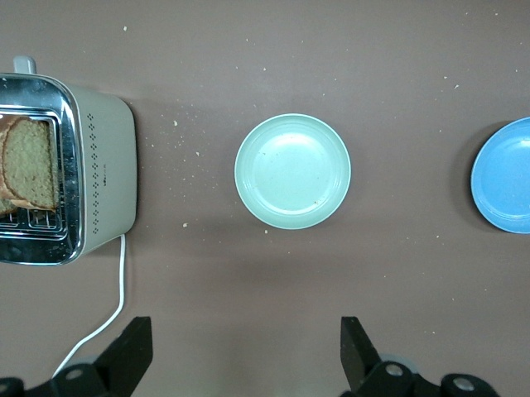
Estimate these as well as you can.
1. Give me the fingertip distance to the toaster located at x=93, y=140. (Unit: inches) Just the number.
14.9
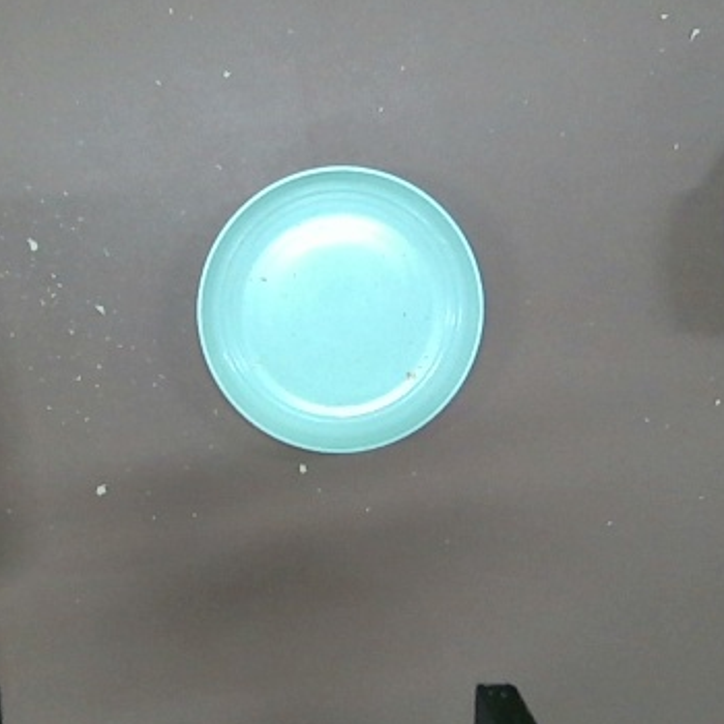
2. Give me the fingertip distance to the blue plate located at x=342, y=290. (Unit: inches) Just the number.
17.0
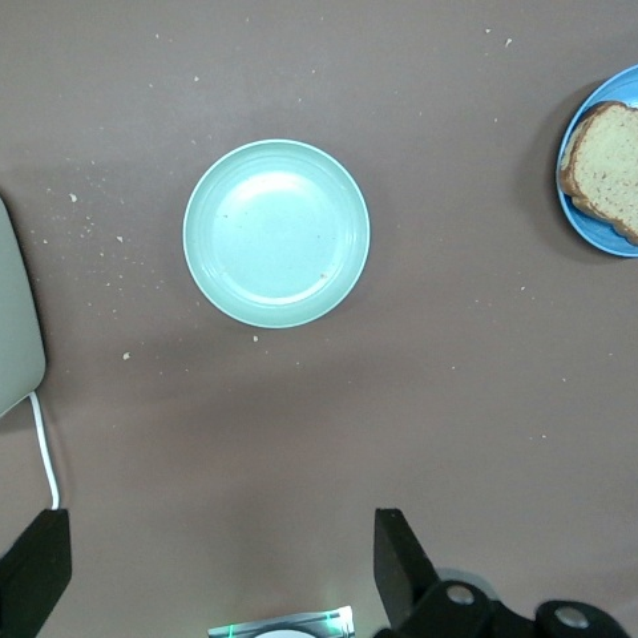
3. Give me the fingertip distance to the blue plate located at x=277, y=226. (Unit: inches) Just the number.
17.0
